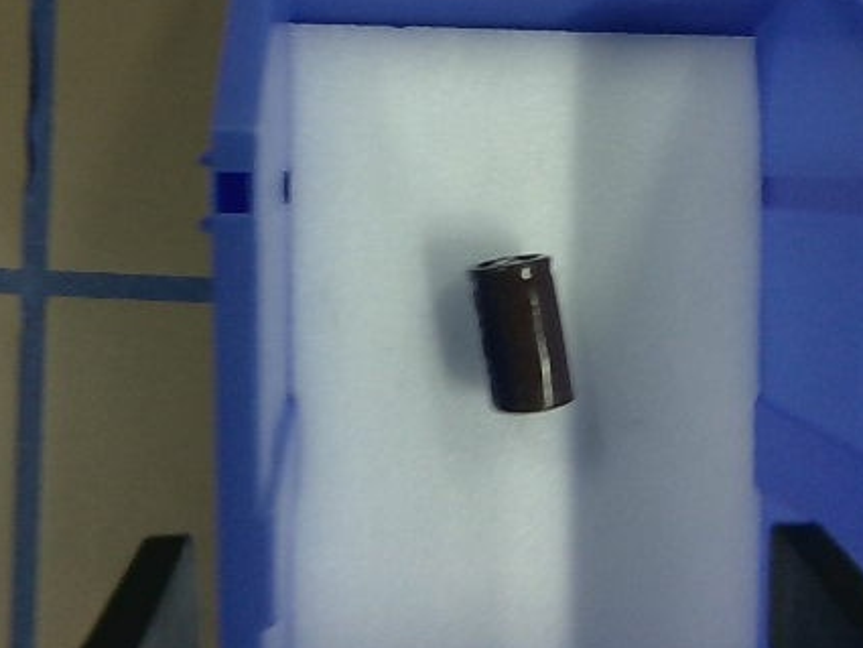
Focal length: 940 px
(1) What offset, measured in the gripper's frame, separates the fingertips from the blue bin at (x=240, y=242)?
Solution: 0.055 metres to the left; 0.040 metres up; 0.090 metres forward
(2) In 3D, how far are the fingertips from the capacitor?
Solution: 0.176 metres
